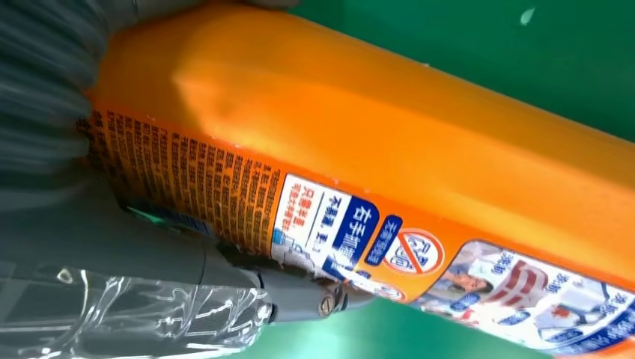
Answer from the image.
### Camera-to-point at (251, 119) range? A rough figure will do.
roughly 8 cm

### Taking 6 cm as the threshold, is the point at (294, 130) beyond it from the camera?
yep

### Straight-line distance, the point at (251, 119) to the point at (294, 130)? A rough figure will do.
roughly 1 cm

